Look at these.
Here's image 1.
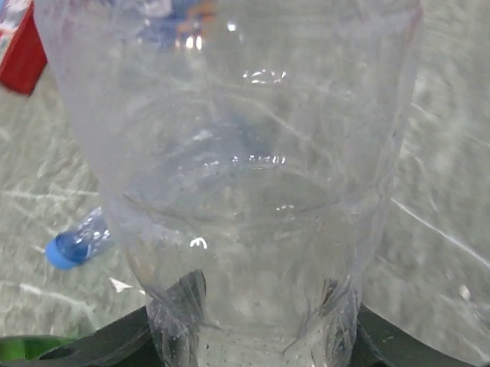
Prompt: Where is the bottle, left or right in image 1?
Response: left

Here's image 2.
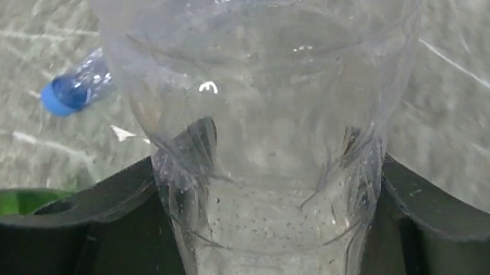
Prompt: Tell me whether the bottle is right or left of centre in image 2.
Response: left

